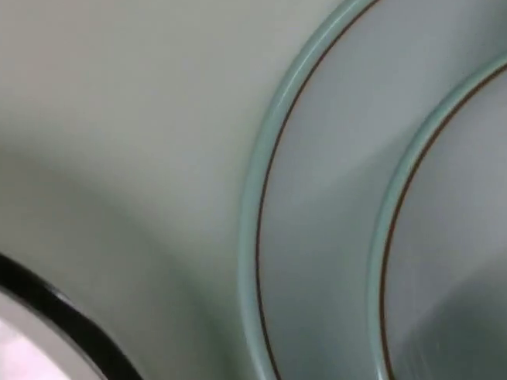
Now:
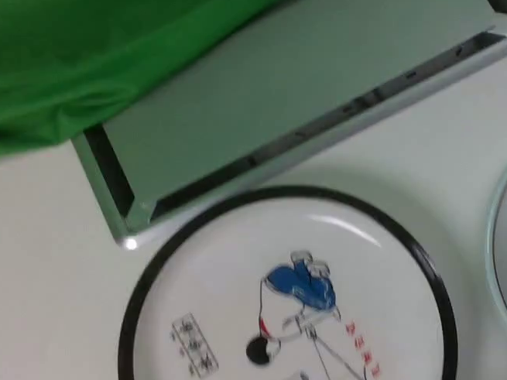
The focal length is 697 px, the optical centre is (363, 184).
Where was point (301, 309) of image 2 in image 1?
out of view
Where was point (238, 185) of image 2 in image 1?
out of view
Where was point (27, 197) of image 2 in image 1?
out of view
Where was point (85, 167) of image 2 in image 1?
out of view
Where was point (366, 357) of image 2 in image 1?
out of view
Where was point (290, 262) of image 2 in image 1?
out of view
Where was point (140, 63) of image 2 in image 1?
out of view
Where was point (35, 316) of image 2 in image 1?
out of view
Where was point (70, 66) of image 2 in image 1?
out of view
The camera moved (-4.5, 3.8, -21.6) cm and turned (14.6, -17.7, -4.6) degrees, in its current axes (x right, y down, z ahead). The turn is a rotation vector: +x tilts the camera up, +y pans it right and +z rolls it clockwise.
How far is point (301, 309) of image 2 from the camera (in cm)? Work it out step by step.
Same point in image 1: out of view, so can't triangulate
Depth by eye ≈ 40.2 cm
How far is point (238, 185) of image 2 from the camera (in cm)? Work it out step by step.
Same point in image 1: out of view, so can't triangulate
Depth by eye ≈ 42.6 cm
